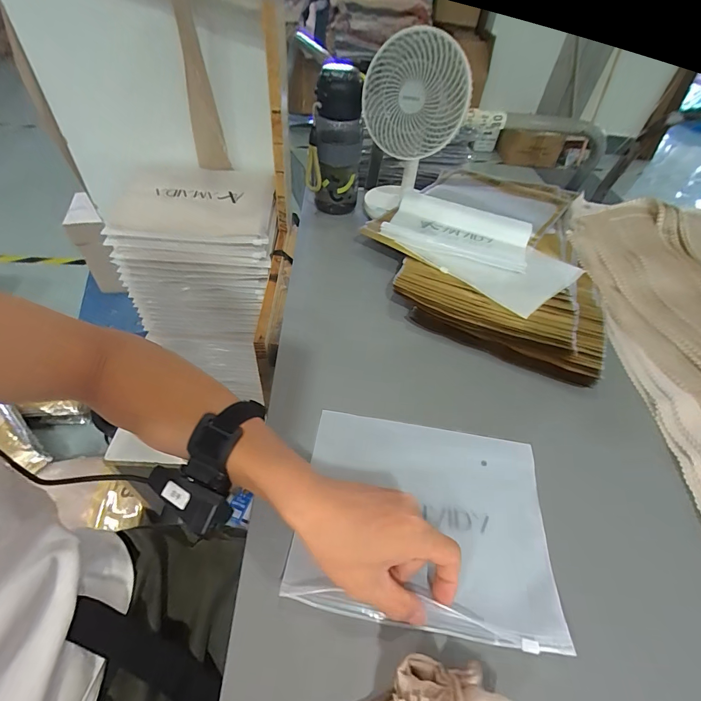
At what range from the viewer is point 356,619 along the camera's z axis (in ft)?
0.926

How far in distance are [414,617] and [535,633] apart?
0.097 metres

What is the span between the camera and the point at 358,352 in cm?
50.6

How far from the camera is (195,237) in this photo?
20.31 inches

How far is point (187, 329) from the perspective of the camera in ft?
2.079

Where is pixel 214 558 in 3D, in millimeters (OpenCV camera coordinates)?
(-155, 238, 414)

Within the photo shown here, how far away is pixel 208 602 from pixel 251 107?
631 millimetres

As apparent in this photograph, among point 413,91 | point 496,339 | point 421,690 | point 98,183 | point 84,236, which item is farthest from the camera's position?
point 84,236

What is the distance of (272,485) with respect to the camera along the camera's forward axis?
27.2cm

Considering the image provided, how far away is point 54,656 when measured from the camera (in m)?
0.287

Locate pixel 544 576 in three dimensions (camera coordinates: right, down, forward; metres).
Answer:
(0.167, 0.194, 0.311)

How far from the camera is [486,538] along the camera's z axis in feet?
1.082

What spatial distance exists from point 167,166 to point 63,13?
0.197 meters

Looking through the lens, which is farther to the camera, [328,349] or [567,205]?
[567,205]

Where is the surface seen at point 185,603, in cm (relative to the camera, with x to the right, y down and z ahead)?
(-17.5, 26.8, 38.3)

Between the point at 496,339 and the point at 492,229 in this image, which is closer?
the point at 496,339

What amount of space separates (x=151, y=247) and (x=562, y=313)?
1.880 ft

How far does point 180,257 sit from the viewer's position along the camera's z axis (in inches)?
20.64

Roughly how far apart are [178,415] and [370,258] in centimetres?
41.0

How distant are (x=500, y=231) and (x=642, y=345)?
27.2 centimetres

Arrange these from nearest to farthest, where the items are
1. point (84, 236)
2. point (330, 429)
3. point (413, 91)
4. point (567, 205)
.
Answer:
point (330, 429)
point (413, 91)
point (567, 205)
point (84, 236)

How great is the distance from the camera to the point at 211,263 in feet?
1.754

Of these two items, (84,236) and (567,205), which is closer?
(567,205)
